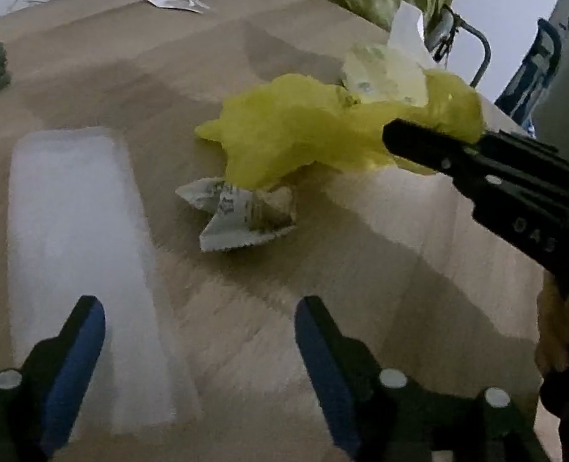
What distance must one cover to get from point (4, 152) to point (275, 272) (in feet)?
0.577

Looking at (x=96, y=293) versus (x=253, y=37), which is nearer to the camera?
(x=96, y=293)

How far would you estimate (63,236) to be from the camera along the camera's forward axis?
5.62 inches

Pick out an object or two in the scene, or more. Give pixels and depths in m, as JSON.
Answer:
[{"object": "crumpled wrapper", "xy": [240, 213], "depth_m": 0.176}, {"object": "translucent white container", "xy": [72, 229], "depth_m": 0.146}]

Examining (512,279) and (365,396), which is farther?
(512,279)

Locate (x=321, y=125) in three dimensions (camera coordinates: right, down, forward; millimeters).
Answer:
(21, -56, 200)

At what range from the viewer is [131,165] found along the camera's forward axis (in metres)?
0.208

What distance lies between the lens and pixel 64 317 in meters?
0.124

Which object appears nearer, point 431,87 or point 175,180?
point 431,87

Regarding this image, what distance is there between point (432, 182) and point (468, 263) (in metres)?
0.081

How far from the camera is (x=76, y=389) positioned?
0.079 meters

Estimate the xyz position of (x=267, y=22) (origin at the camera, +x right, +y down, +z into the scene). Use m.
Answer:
(-0.011, -0.252, 0.415)

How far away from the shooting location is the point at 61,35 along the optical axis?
0.270 metres

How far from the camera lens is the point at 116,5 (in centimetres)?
33.5

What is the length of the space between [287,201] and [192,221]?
0.054 meters

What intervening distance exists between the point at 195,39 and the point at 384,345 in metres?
0.313

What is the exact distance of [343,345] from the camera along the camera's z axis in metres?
0.096

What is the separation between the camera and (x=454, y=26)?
2.171 feet
